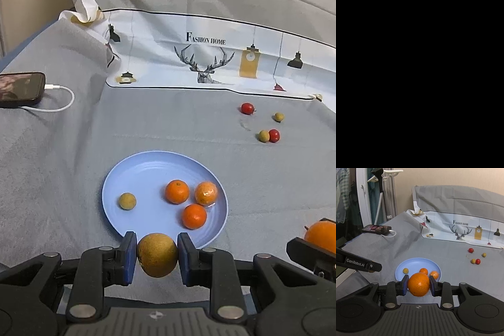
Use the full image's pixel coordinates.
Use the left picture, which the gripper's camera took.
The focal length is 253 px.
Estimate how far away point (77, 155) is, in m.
0.400
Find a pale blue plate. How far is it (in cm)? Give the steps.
Location: (132, 171)
Endpoints: (101, 190), (228, 204)
Apparent size = sqrt((228 - 101)^2 + (204 - 190)^2) = 128 px
Actual size ≈ 20.1 cm
Depth = focal length * actual size / apparent size = 253 * 20.1 / 128 = 39.7 cm
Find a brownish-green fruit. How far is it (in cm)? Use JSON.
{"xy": [158, 254], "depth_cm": 12.4}
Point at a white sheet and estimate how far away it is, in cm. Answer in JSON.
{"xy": [233, 52], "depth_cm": 69.0}
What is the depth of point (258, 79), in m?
0.733
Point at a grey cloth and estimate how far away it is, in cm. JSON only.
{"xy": [30, 154], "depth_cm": 28.2}
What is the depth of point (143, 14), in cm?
60.6
